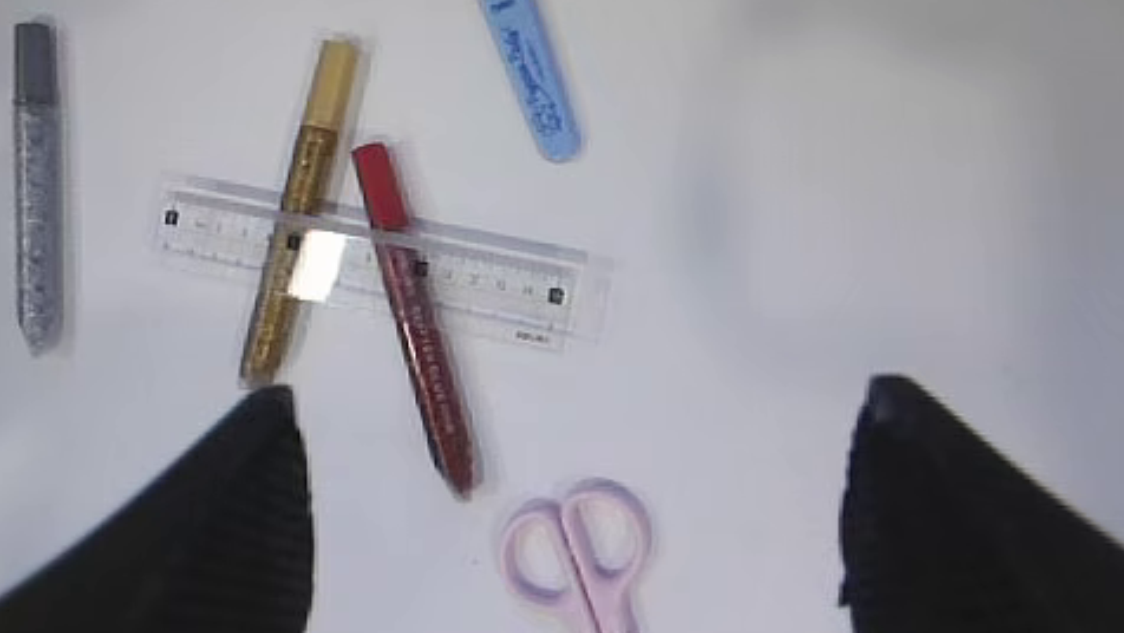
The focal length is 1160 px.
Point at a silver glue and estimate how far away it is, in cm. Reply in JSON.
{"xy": [31, 180], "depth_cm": 45.4}
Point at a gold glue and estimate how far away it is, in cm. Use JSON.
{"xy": [298, 204], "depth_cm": 42.3}
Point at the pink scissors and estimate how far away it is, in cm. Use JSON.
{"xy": [600, 603], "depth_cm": 38.9}
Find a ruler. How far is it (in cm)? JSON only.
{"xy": [376, 258], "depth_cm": 41.5}
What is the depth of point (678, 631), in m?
0.386
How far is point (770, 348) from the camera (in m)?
0.386
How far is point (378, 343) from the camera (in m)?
0.422
